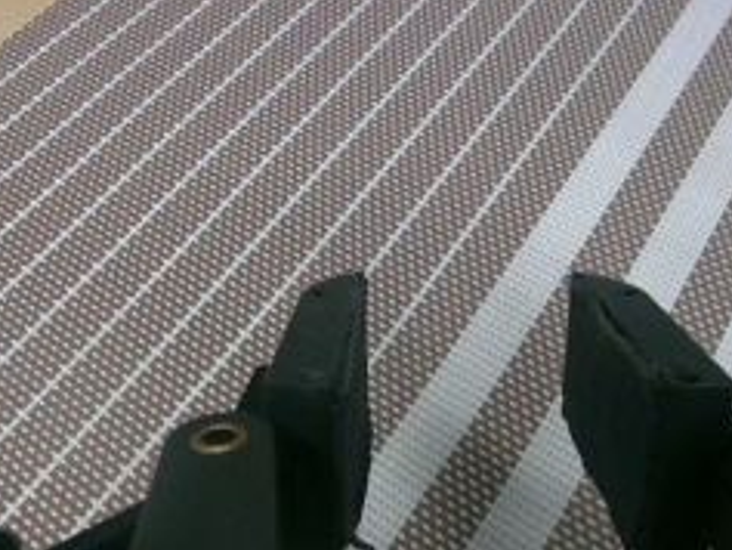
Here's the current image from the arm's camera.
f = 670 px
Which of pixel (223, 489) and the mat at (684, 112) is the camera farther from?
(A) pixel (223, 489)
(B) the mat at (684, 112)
B
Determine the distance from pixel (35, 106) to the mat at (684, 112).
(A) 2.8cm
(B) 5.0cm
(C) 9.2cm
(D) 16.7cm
D
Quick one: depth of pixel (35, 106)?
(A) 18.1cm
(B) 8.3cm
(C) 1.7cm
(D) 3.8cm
A
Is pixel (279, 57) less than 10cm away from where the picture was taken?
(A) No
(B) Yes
A
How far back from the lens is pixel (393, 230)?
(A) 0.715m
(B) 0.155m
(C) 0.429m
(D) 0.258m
B
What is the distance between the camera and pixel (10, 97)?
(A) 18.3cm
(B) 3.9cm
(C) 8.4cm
A
